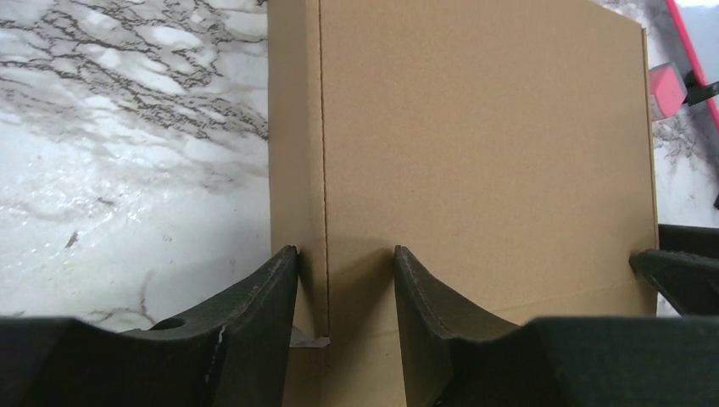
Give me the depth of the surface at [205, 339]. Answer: 6.0 cm, roughly.
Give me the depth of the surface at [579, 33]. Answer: 22.5 cm, roughly.
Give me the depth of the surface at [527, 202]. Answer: 19.3 cm, roughly.
